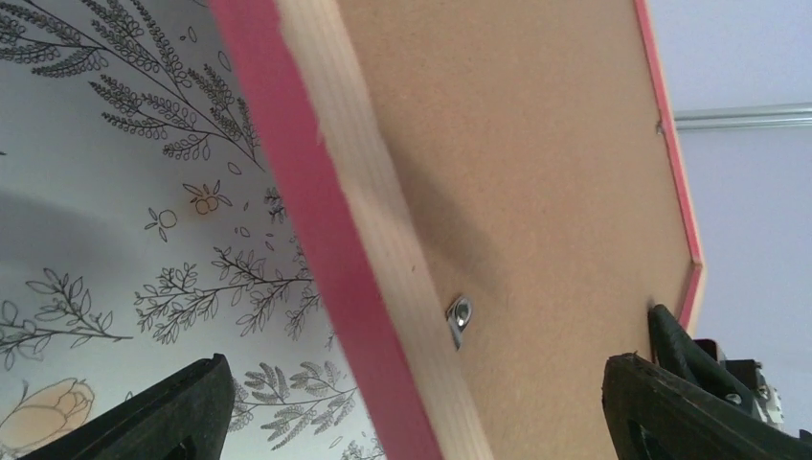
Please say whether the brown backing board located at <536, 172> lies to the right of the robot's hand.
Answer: yes
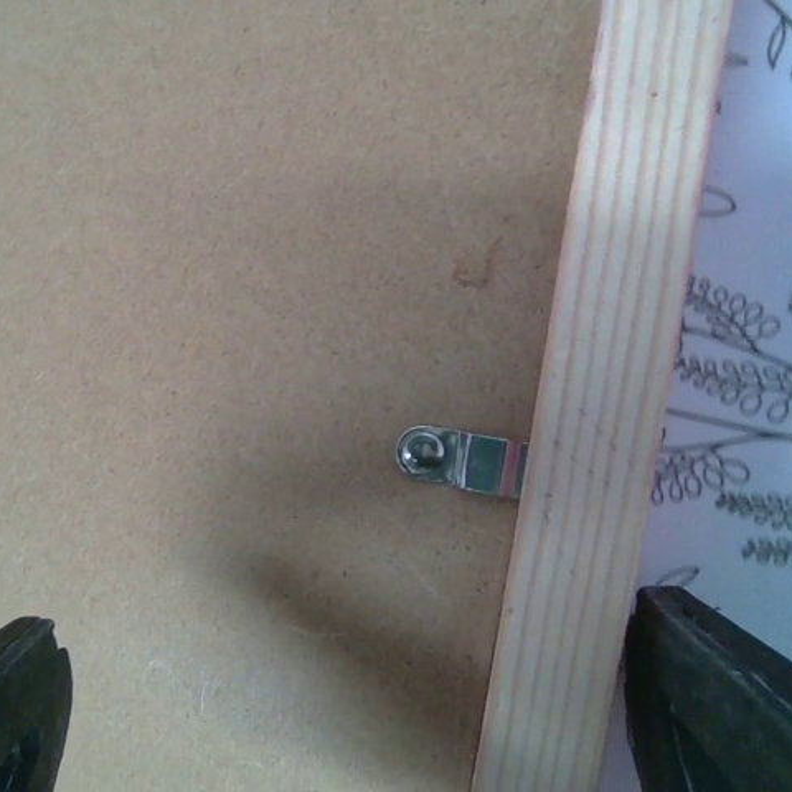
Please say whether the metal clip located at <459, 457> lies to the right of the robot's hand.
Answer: yes
